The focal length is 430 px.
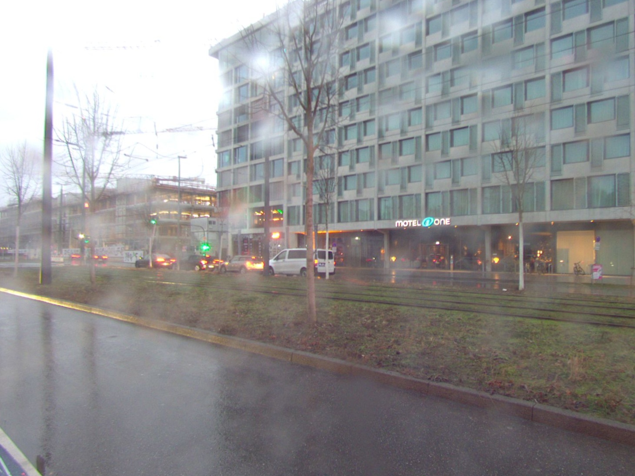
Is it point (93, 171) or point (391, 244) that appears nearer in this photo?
point (93, 171)

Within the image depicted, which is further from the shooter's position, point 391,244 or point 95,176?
point 391,244

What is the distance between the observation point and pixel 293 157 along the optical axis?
55.5m

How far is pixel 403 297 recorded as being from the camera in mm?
12607

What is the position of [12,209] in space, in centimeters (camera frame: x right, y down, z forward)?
(-1482, -137, 2203)

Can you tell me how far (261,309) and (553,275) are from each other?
3152 centimetres

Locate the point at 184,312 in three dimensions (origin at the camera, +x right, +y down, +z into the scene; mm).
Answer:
(-2844, 1540, 9463)

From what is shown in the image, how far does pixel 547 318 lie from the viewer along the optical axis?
830cm

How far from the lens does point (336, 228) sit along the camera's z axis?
49.8m

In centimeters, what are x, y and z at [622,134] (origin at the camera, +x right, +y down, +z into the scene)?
(2244, -737, 3072)

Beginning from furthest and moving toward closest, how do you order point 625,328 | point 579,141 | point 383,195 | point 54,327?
point 383,195, point 579,141, point 54,327, point 625,328

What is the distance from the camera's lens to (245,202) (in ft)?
216

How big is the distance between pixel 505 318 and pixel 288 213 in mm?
48689

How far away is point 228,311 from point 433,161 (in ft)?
116

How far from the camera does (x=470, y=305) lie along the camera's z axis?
10.4 metres

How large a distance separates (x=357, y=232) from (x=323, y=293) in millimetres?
36878

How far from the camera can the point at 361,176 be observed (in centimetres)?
4748

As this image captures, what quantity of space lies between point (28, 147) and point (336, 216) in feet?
105

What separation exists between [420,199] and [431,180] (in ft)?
6.84

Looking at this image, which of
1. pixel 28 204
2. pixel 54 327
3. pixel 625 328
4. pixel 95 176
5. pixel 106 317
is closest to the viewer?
pixel 625 328

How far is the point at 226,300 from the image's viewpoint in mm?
12223

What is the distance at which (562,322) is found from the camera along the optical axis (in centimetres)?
781

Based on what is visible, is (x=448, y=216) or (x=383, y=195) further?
(x=383, y=195)
